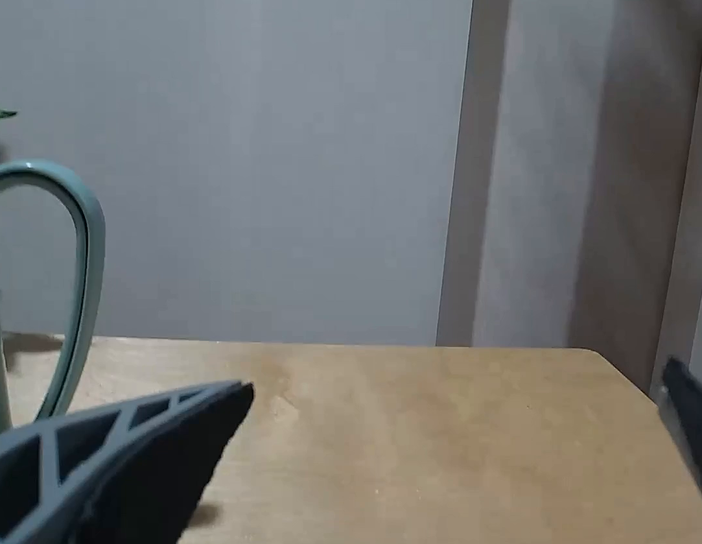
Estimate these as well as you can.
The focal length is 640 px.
depth difference (pixel (551, 405) farther than pixel (218, 520)) (feet) ... 0.5
measured depth of pixel (620, 401) (feet) ... 1.8
pixel (360, 26) compared to pixel (166, 239), nearer ... pixel (360, 26)
pixel (219, 65) or pixel (593, 323) farther away ... pixel (593, 323)
distance from pixel (360, 26) to pixel (219, 65) (feet) ... 1.3
d(pixel (593, 323), pixel (551, 405)) (feet) ... 5.0
Euclidean distance pixel (218, 520) to pixel (620, 401) (feet) ... 1.2
